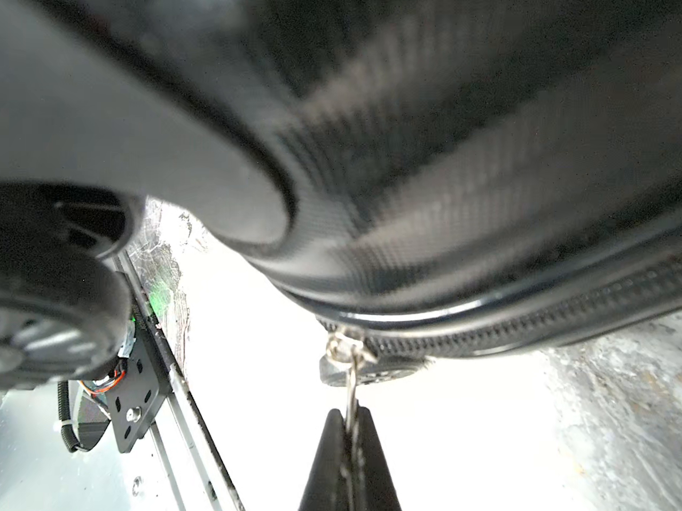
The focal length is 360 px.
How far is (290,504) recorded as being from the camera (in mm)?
226

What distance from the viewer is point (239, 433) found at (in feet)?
0.878

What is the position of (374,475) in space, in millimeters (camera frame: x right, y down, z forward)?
(7, 40, 73)

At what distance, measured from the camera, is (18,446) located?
1.630ft

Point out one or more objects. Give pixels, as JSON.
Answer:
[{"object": "zipper track", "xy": [633, 294]}]

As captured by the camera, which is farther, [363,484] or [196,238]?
[196,238]

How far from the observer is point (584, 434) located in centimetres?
14.6

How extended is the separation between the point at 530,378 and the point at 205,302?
0.900 ft

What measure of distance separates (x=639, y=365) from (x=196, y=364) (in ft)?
0.999

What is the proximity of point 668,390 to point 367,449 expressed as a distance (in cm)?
12.9

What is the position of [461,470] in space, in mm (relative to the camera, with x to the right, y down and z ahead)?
(56, 93, 172)

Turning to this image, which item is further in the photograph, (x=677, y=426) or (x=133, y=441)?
(x=133, y=441)

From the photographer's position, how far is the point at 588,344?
15.2 centimetres

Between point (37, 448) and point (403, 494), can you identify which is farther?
point (37, 448)

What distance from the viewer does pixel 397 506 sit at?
0.222ft

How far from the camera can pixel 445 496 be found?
6.83 inches

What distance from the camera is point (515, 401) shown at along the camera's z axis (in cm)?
16.5

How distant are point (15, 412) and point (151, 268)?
330 millimetres
